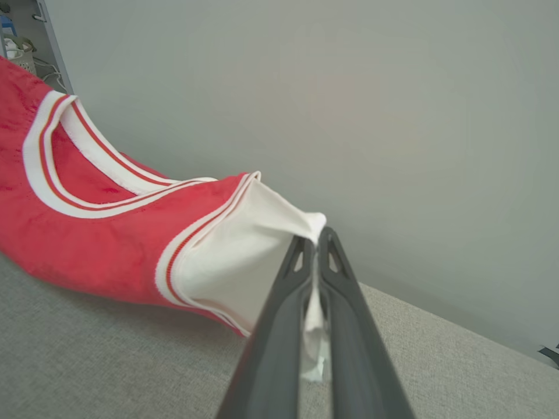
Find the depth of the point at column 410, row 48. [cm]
Approx. 29.9 cm
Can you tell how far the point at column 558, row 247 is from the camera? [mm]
Approx. 350 mm
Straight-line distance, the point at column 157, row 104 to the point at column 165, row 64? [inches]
Approx. 3.3 in
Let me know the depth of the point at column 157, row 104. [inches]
Approx. 21.2 in
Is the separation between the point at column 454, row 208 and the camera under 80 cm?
Yes
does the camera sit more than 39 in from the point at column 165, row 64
No
